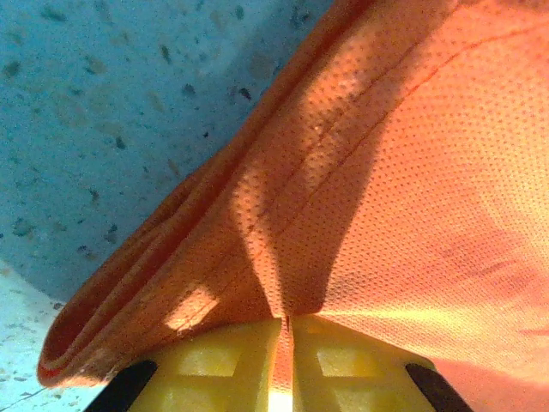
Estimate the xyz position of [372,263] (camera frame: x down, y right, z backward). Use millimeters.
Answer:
(14, 24, -83)

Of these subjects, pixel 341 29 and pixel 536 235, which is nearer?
pixel 341 29

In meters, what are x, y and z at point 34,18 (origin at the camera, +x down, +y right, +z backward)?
(-0.024, -0.030, -0.042)

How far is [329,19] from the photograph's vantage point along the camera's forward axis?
0.166 ft

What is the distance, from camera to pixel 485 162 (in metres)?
0.078

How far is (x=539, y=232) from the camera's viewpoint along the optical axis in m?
0.098

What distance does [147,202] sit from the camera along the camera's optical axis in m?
0.060

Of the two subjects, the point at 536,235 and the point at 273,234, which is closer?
the point at 273,234

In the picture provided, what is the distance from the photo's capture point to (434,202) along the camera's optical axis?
7.9 centimetres

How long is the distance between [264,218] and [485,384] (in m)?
0.161

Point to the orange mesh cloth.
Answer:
(369, 189)

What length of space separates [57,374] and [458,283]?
104mm

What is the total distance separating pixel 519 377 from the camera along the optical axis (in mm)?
160

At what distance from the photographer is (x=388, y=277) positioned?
0.285ft

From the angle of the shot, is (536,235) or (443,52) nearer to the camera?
(443,52)

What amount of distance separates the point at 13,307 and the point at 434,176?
0.299ft

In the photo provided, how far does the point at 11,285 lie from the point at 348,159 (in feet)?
0.220

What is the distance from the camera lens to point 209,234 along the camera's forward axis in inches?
2.39
